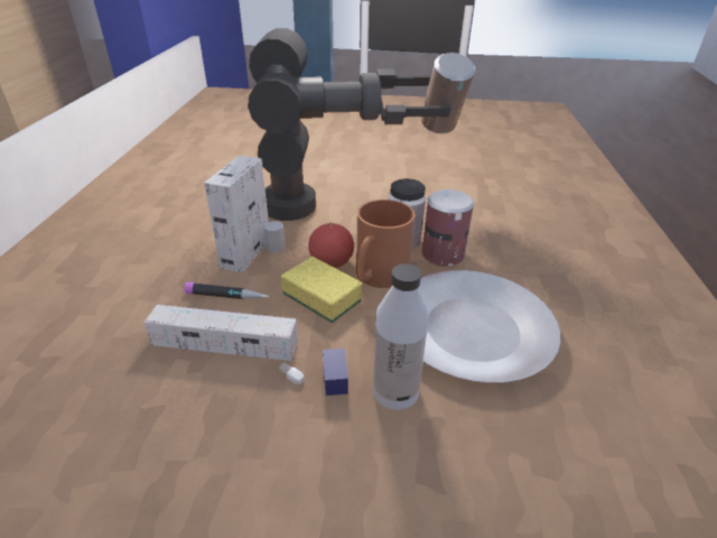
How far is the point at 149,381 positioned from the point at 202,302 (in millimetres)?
157

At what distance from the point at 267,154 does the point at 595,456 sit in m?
0.67

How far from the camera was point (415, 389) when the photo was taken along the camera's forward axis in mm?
572

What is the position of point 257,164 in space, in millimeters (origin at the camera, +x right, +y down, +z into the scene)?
(-161, -166, 772)

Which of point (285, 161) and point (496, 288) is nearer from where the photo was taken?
point (496, 288)

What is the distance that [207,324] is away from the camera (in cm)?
63.4

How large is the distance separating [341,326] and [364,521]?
27.8 cm

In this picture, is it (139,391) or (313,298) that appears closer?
(139,391)

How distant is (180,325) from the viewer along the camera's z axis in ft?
2.07

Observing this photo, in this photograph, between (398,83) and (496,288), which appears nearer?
(496,288)

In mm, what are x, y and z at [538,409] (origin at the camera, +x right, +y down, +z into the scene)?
(216, 169, 585)

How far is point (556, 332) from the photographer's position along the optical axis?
665mm

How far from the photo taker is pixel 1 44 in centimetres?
132.7

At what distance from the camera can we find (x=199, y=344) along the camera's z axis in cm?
64.6

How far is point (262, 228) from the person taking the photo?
83.5cm

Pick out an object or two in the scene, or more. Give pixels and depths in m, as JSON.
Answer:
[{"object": "can", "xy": [448, 90], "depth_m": 0.784}, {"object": "plate", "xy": [486, 327], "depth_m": 0.693}, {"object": "marker", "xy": [221, 291], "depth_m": 0.733}]

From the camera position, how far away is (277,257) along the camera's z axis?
83.3 cm

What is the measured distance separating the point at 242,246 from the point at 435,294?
31.3cm
